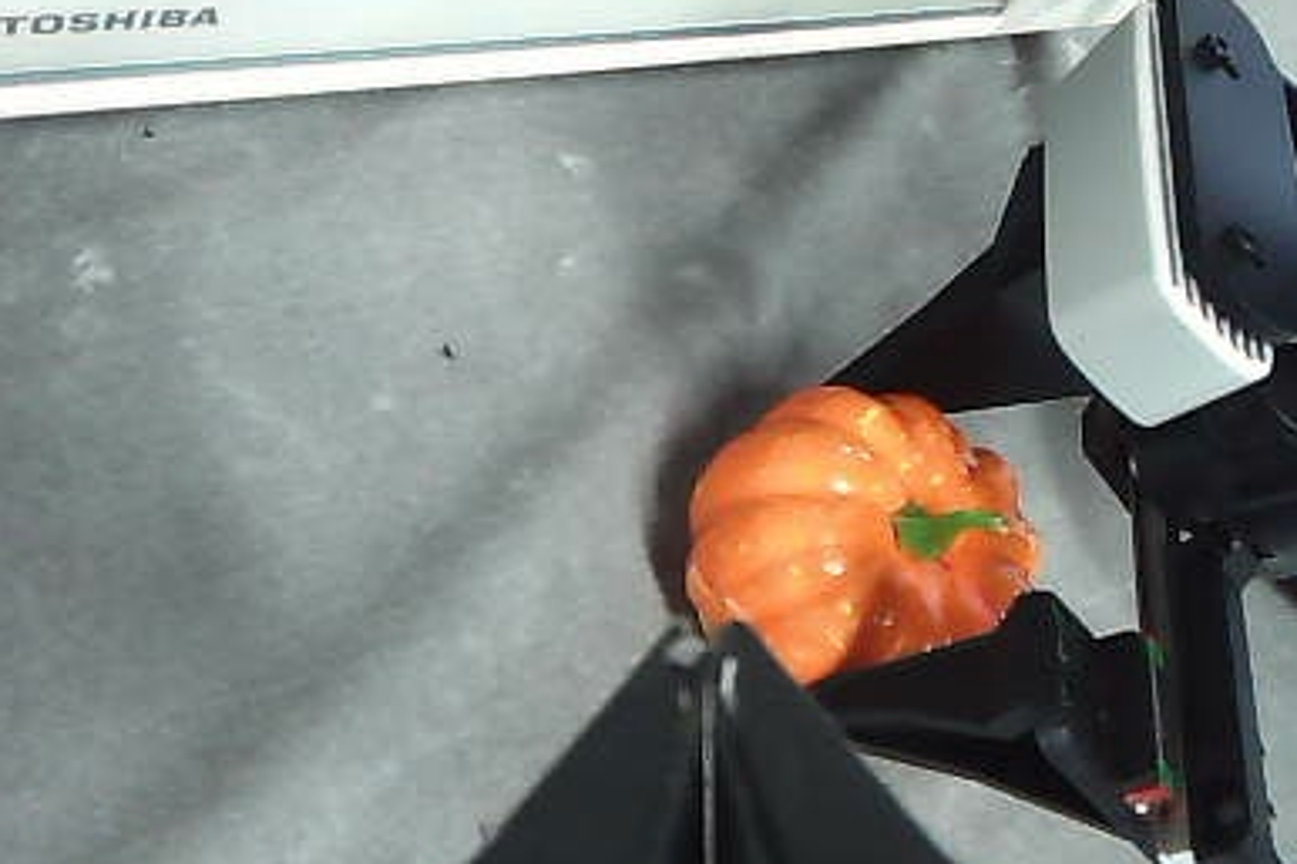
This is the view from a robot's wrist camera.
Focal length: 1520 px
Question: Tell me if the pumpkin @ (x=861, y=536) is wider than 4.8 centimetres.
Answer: yep

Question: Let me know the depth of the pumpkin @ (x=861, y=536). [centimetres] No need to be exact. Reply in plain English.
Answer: I'd say 33 centimetres.

